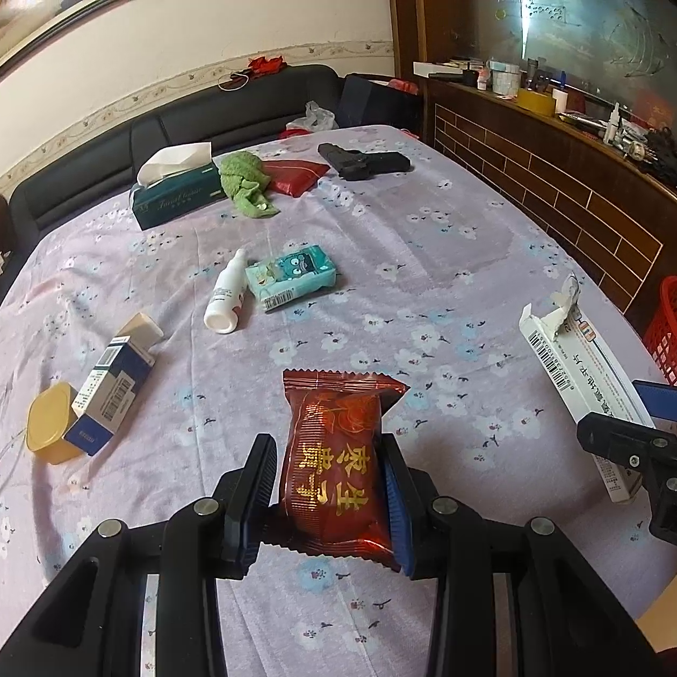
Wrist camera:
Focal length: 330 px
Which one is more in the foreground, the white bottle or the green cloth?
white bottle
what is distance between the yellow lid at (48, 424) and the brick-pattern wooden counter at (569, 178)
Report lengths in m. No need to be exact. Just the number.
0.98
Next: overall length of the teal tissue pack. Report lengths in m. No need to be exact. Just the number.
0.08
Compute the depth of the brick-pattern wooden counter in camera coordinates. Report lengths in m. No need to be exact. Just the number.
0.52
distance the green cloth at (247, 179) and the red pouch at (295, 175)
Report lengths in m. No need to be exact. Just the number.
0.07
